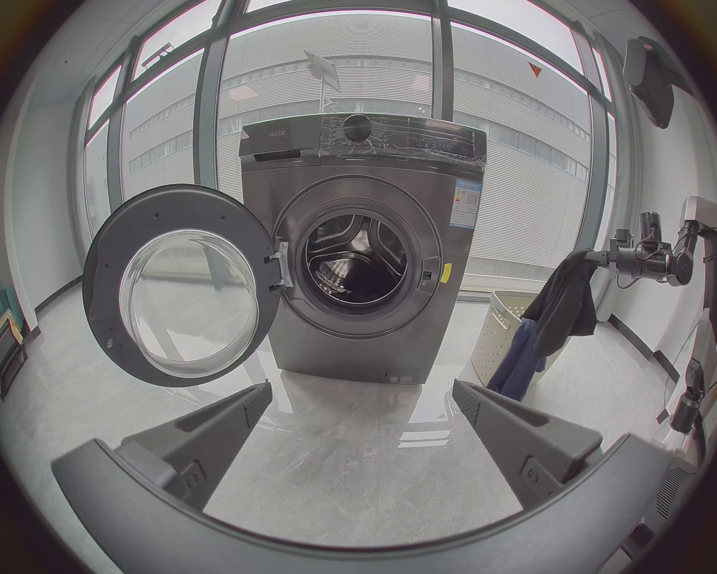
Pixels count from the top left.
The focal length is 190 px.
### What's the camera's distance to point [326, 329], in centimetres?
The camera is 58.7 cm from point [326, 329].

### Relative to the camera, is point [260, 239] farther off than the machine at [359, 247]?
no

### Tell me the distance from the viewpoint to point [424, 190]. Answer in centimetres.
Roughly 38.5 cm.

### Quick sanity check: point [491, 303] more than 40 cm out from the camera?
yes

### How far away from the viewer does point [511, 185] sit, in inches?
Roughly 39.1 in.

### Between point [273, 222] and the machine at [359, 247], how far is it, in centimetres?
Close to 33.5 cm.

